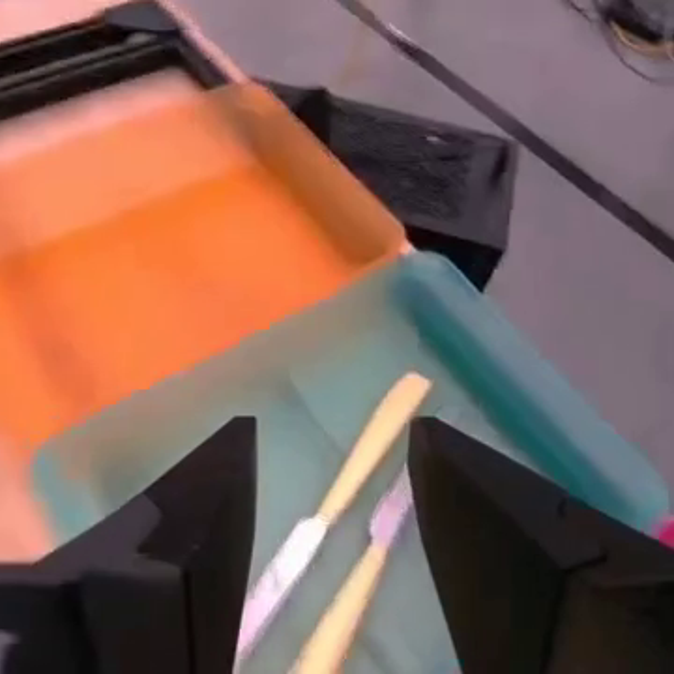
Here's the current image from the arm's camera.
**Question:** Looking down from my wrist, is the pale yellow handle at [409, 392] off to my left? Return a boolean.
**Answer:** False

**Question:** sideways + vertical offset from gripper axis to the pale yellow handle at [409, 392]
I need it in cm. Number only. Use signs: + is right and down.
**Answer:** 6.9, 10.5

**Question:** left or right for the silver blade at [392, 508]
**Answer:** right

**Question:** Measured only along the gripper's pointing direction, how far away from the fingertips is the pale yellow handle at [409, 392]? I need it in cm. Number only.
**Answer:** 24.0

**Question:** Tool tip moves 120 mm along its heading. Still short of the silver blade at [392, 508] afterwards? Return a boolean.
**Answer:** True

